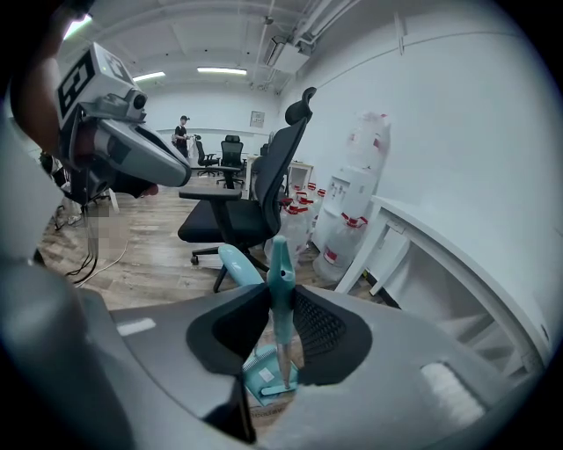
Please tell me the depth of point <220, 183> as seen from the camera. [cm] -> 306.2 centimetres
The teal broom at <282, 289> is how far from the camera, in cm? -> 10.2 centimetres
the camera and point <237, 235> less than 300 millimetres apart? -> no
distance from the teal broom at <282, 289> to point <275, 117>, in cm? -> 543.4 centimetres
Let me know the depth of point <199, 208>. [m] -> 0.781 metres
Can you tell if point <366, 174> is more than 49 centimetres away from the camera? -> yes
